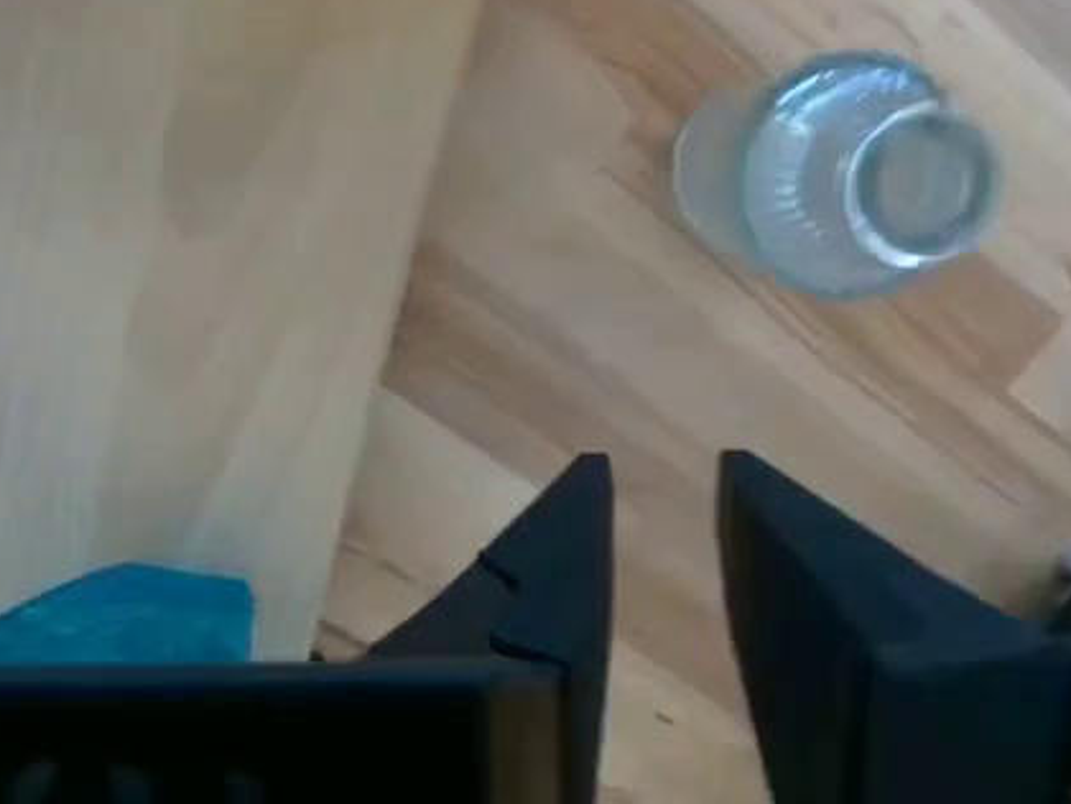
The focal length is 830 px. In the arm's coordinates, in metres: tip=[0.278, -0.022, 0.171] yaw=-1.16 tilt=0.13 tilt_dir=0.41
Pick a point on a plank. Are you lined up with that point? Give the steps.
Plank: pixel (87, 284)
Going straight down, the gripper lands at: (619, 279)
Offset right in the image ~ -0.154 m
Offset up in the image ~ 0.007 m
Image right, in the arm's axes = (cos(yaw), sin(yaw)) = (cos(-1.16), sin(-1.16)) = (0.399, -0.917)
Image up, in the arm's axes = (-sin(yaw), cos(yaw)) = (0.917, 0.399)
Move = offset right * image right + offset up * image up = -0.154 * (0.399, -0.917) + 0.007 * (0.917, 0.399) = (-0.055, 0.144) m
Target = tip + move = (0.278, -0.022) + (-0.055, 0.144) = (0.223, 0.122) m
Length of the move = sqrt((-0.055)**2 + 0.144**2) = 0.154 m
Lined up (within 0.02 m)? 0.154 >= 0.02, so no
